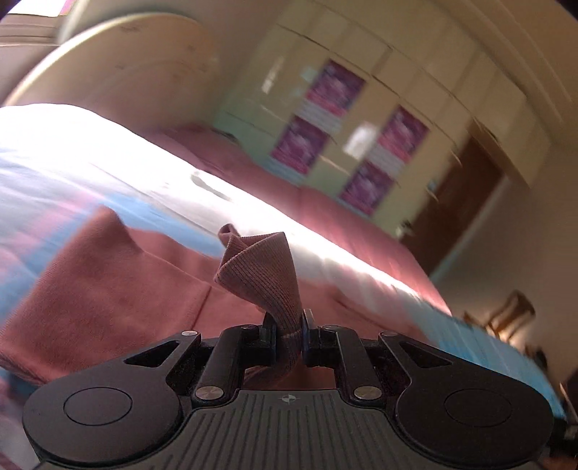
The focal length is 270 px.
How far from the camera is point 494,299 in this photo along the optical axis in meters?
2.517

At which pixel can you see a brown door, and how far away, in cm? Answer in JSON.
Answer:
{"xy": [459, 203], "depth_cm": 308.8}

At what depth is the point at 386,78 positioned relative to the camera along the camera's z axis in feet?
6.622

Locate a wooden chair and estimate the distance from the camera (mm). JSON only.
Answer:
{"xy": [509, 315], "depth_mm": 2217}

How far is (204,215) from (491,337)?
0.841 m

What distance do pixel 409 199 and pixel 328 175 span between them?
0.912m

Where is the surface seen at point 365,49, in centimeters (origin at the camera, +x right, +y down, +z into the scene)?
(67.8, -184.6, 188.7)

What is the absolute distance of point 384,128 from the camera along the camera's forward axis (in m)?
2.261

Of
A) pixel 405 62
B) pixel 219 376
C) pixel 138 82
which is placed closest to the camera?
pixel 219 376

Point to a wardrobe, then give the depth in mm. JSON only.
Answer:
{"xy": [361, 72], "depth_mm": 2007}

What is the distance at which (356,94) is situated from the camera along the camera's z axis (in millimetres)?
2114

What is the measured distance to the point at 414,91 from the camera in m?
2.053

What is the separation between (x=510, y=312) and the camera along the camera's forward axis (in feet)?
7.264

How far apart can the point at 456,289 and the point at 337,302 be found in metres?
3.630

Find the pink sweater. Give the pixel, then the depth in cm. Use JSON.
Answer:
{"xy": [108, 289], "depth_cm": 16.9}

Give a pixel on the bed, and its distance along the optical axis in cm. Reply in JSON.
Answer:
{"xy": [163, 188], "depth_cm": 32.6}

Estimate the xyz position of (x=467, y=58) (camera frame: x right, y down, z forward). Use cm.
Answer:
(183.4, -201.1, 179.2)

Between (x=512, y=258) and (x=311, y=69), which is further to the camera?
(x=512, y=258)

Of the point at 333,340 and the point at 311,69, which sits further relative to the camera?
the point at 311,69

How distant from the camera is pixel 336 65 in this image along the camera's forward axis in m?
1.986

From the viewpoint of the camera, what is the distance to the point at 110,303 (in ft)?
0.532

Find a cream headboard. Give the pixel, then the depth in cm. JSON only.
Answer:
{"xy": [108, 65], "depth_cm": 57.7}

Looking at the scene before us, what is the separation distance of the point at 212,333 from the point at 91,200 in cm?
19.6
